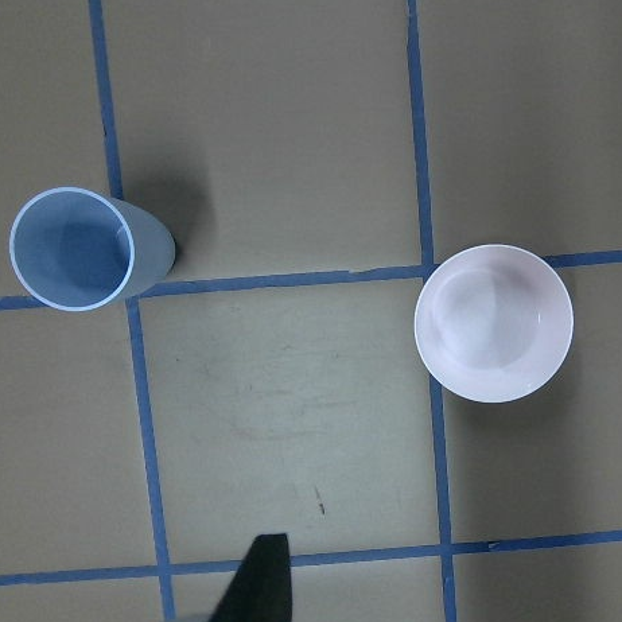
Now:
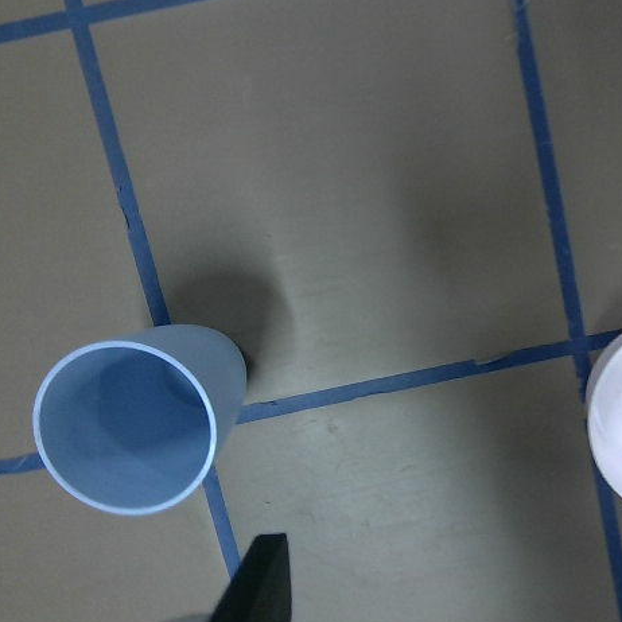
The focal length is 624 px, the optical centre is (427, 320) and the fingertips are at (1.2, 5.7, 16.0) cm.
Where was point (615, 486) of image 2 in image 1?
[434, 373]
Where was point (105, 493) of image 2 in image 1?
[51, 297]
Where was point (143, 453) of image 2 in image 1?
[83, 288]
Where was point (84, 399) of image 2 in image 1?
[50, 238]
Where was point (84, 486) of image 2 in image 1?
[35, 287]
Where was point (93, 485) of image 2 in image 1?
[42, 288]
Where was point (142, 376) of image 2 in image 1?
[94, 239]
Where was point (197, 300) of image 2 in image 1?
[146, 197]
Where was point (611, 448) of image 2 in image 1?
[438, 348]
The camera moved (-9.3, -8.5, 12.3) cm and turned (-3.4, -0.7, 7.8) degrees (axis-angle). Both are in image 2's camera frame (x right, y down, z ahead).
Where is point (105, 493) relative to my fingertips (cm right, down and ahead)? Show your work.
Same point in image 1: (51, 297)
Lens distortion: small
Without the rotation = (51, 297) rotated by (3.4, 0.7, -7.8) degrees = (59, 311)
Parallax in y = 311 − 493 = -182 px
Pixels from centre = 311 − 320 = -9 px
Depth = (focal length × move down − pixels from centre × move ahead) ÷ parallax = (624 × (-8.5) − (-9) × 12.3) ÷ (-182) = (-5304 − (-110.7)) ÷ (-182) = -5193.3 ÷ (-182) = 28.5 cm
Right of the camera = (x − centre x) × depth ÷ focal length = (105 − 427) × 28.5 ÷ 624 = -14.7 cm
Down from the camera = (y − centre y) × depth ÷ focal length = (493 − 320) × 28.5 ÷ 624 = 7.9 cm
From the fingertips = (right, down, depth) − fingertips = (-14.7, 7.9, 28.5) − (1.2, 5.7, 16.0) = (-15.9, 2.2, 12.5) cm
Between the fingers? no
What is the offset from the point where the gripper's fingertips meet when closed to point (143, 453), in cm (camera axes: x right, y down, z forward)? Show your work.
Same point in image 1: (83, 288)
Lens distortion: small
Without the rotation = (83, 288) rotated by (3.4, 0.7, -7.8) degrees = (88, 298)
Parallax in y = 298 − 453 = -155 px
Pixels from centre = 298 − 320 = -22 px
Depth = (focal length × move down − pixels from centre × move ahead) ÷ parallax = (624 × (-8.5) − (-22) × 12.3) ÷ (-155) = (-5304 − (-270.6)) ÷ (-155) = -5033.4 ÷ (-155) = 32.5 cm
Right of the camera = (x − centre x) × depth ÷ focal length = (143 − 427) × 32.5 ÷ 624 = -14.8 cm
Down from the camera = (y − centre y) × depth ÷ focal length = (453 − 320) × 32.5 ÷ 624 = 6.9 cm
From the fingertips = (right, down, depth) − fingertips = (-14.8, 6.9, 32.5) − (1.2, 5.7, 16.0) = (-16.0, 1.2, 16.5) cm
Between the fingers? no
